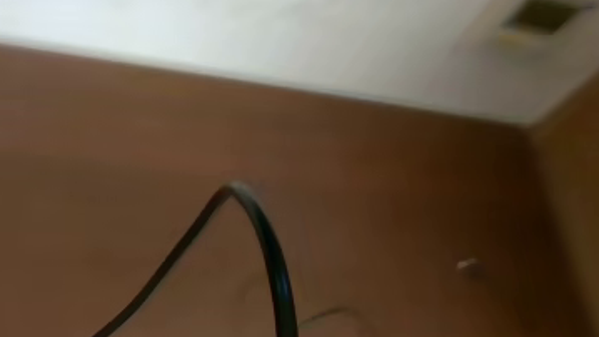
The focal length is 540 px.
What's the distance to the spot at (x=252, y=97) from the camera position?
=> Estimated at 72.4 centimetres.
is the camera less than 53 centimetres away from the spot at (x=524, y=257)
Write 1 for yes and 0 for no.
=> 0
distance from camera to the spot at (x=474, y=211)?
=> The depth is 75.5 centimetres.
Tell me how far it is between the spot at (x=524, y=257) and the spot at (x=447, y=55).
=> approx 29.5 centimetres
How much is the distance from the spot at (x=476, y=237) to the spot at (x=474, y=211)?
=> Estimated: 4.2 centimetres.
Can you tell if the spot at (x=476, y=237) is more than 100 centimetres away from the camera? Write 1 for yes and 0 for no.
=> 0
What distance is the spot at (x=453, y=297) from the camera at?
=> That's 67.0 centimetres.
Need depth of the spot at (x=361, y=226) from the camera.
=> It's 67.8 centimetres away.
